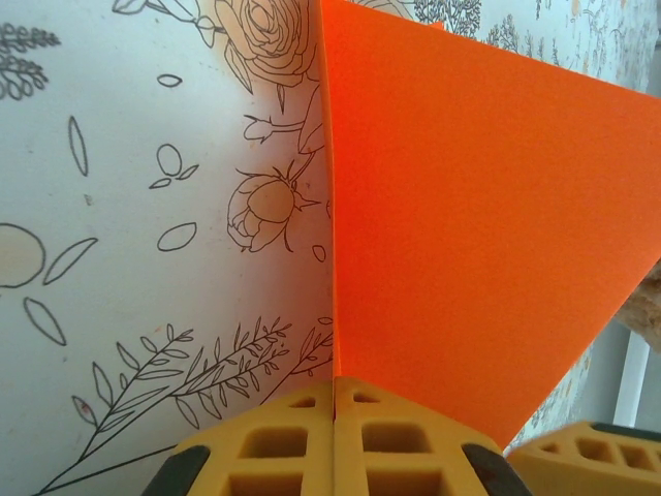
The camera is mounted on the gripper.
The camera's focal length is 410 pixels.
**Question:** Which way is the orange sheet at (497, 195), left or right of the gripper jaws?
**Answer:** Right.

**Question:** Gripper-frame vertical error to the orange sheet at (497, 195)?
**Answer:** Up by 4 centimeters.

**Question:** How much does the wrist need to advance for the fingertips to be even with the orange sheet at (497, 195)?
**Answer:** ~2 centimeters.

